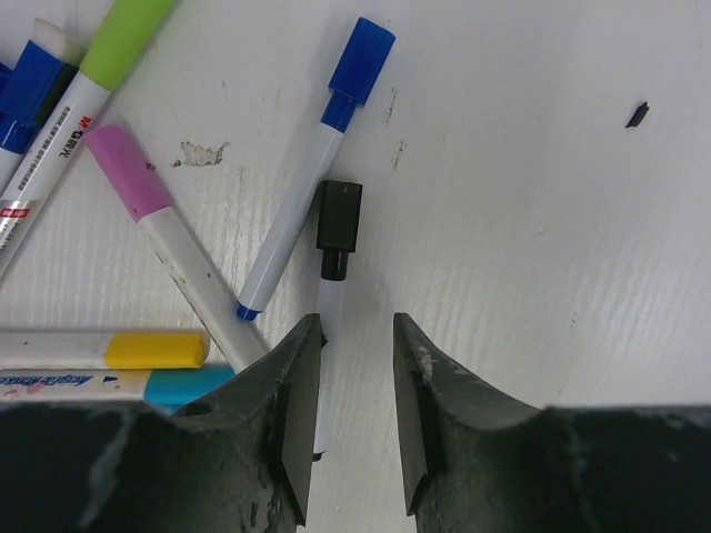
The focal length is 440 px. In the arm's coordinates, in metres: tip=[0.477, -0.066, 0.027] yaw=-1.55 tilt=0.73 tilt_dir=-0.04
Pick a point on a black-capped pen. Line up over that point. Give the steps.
Black-capped pen: pixel (339, 217)
Spot straight below the gripper: (354, 314)
Offset right in the picture: about -0.005 m
Offset up in the picture: about 0.036 m
Picture right, in the arm's axes = (cos(yaw), sin(yaw)) = (cos(-1.55), sin(-1.55)) = (0.021, -1.000)
Picture up, in the arm's axes = (-sin(yaw), cos(yaw)) = (1.000, 0.021)
Move = offset right * picture right + offset up * picture up = -0.005 * (0.021, -1.000) + 0.036 * (1.000, 0.021) = (0.036, 0.006) m
Goal = tip + move = (0.477, -0.066) + (0.036, 0.006) = (0.513, -0.060) m
Distance to move = sqrt(0.036^2 + 0.006^2) = 0.036 m
Lined up before the move (within 0.02 m)? 0.036 >= 0.02, so no
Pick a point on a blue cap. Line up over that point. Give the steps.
Blue cap: pixel (361, 50)
Spot straight below the gripper: (354, 314)
Offset right in the picture: about 0.002 m
Offset up in the picture: about 0.087 m
Picture right, in the arm's axes = (cos(yaw), sin(yaw)) = (cos(-1.55), sin(-1.55)) = (0.021, -1.000)
Picture up, in the arm's axes = (-sin(yaw), cos(yaw)) = (1.000, 0.021)
Move = offset right * picture right + offset up * picture up = 0.002 * (0.021, -1.000) + 0.087 * (1.000, 0.021) = (0.087, 0.000) m
Goal = tip + move = (0.477, -0.066) + (0.087, 0.000) = (0.564, -0.066) m
Distance to move = sqrt(0.087^2 + 0.000^2) = 0.087 m
Lined up before the move (within 0.02 m)? 0.087 >= 0.02, so no
